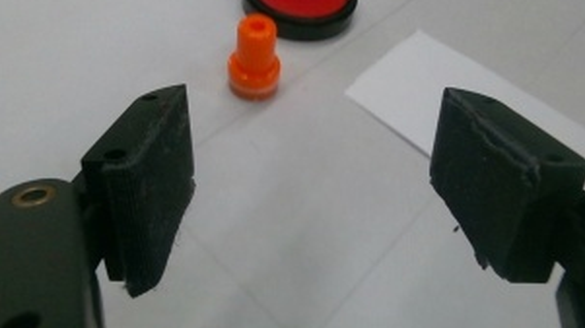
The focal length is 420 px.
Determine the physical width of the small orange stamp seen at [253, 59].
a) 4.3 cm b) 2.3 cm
b) 2.3 cm
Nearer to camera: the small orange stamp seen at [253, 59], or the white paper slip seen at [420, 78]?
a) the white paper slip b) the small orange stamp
b) the small orange stamp
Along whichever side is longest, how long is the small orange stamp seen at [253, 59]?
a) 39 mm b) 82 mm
a) 39 mm
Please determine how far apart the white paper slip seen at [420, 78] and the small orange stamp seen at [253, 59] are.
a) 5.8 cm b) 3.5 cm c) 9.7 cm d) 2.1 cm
c) 9.7 cm
